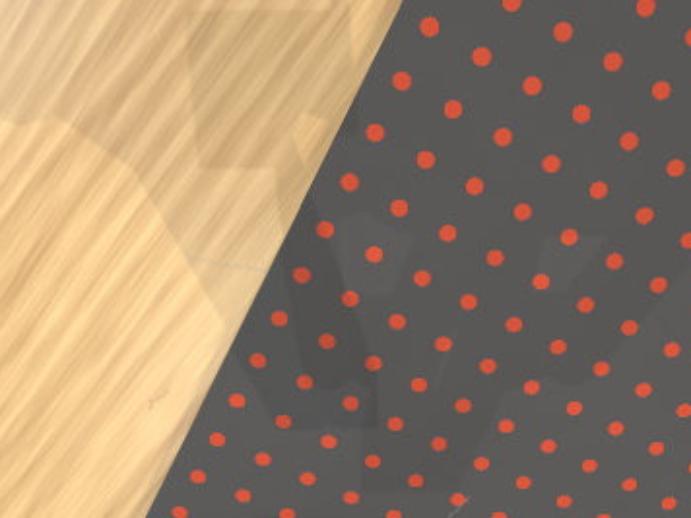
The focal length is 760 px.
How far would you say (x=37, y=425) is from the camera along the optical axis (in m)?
0.157

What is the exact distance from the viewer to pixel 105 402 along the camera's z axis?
0.154 metres

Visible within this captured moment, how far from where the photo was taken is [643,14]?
0.118m

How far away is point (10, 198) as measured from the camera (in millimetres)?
142

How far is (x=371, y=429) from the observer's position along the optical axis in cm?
14.8

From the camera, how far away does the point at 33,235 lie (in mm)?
144

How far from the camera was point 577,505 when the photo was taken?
14.9 centimetres
